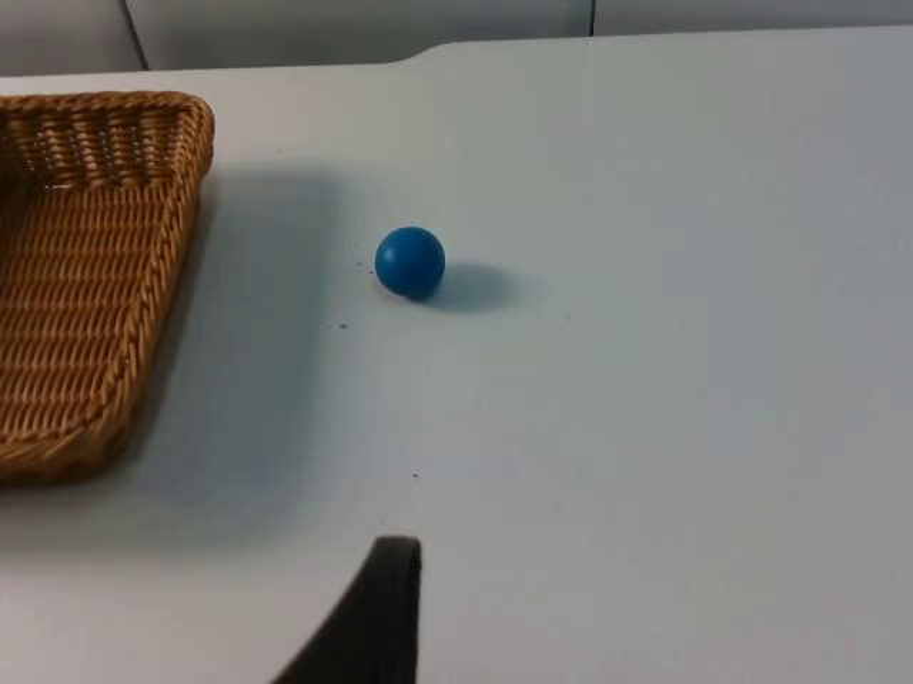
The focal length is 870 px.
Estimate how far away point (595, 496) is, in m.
0.430
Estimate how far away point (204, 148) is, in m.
0.553
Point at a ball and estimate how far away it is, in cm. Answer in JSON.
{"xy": [410, 262], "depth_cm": 49.8}
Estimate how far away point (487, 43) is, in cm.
71.7
